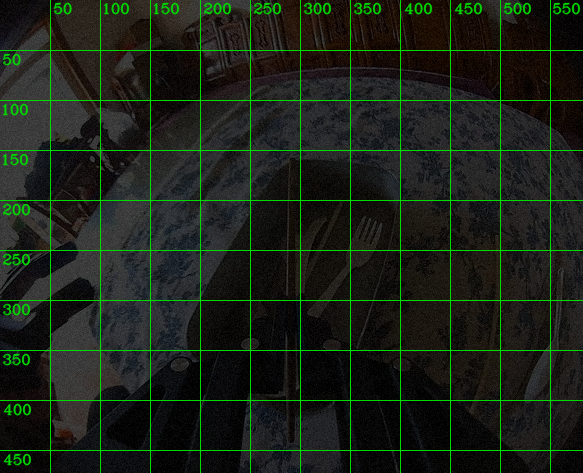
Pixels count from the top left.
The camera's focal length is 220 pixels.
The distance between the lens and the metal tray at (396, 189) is 18 cm.
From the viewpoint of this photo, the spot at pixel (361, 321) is 17 cm away.
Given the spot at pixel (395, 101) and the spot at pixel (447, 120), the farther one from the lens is the spot at pixel (395, 101).
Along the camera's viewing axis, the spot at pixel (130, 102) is 114 cm out.
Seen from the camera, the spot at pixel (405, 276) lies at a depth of 18 cm.
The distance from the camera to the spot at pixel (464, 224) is 19 cm.
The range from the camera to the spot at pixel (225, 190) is 32 cm.
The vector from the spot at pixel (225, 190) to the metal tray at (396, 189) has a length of 24 cm.
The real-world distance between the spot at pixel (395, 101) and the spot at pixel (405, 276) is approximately 38 cm.
